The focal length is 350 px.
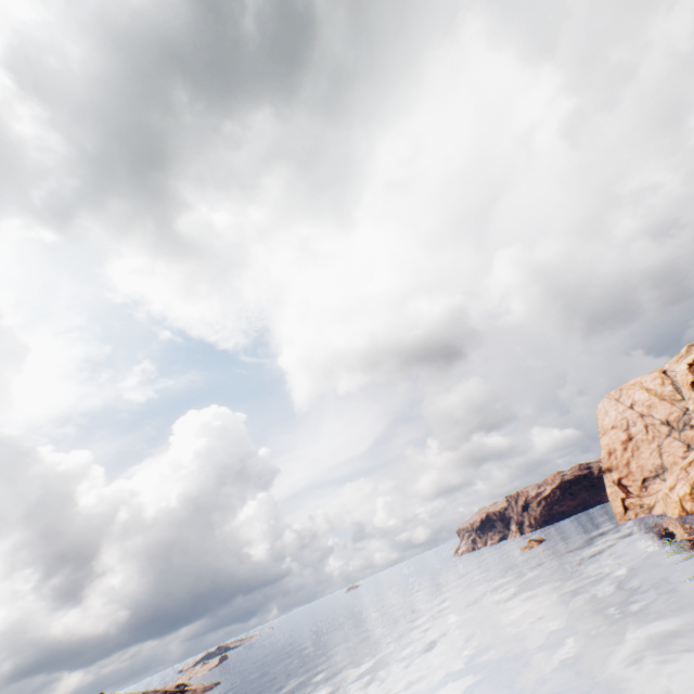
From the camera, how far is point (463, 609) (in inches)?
2542

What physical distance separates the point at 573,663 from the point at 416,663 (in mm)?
25283

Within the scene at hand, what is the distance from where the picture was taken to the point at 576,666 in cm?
2933

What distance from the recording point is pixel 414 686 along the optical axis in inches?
1567

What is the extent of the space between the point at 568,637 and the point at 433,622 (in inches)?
1478

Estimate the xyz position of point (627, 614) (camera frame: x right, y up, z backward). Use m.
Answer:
(27.92, -26.62, -34.56)

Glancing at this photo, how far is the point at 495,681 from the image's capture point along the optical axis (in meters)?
33.0

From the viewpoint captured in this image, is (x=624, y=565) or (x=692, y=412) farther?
(x=692, y=412)

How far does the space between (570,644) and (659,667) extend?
10.9m

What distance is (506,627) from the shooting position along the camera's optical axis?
1802 inches

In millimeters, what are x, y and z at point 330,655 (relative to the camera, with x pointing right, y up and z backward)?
(-3696, -67847, -76312)

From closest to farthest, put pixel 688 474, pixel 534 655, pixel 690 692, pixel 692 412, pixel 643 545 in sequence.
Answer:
pixel 690 692
pixel 534 655
pixel 643 545
pixel 688 474
pixel 692 412

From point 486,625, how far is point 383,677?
53.4 ft

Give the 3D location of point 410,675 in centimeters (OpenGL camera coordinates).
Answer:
(807, -4171, -4412)

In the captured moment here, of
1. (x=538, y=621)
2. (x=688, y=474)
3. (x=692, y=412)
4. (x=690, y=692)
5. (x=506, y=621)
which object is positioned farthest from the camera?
(x=692, y=412)

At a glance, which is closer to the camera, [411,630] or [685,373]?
[411,630]

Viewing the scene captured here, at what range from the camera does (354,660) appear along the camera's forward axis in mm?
62938

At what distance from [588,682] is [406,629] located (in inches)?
2100

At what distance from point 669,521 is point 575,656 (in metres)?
49.9

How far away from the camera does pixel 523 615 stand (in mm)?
47625

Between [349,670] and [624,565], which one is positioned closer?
[624,565]

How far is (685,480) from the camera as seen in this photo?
6378cm

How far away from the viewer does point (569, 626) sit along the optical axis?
124 ft
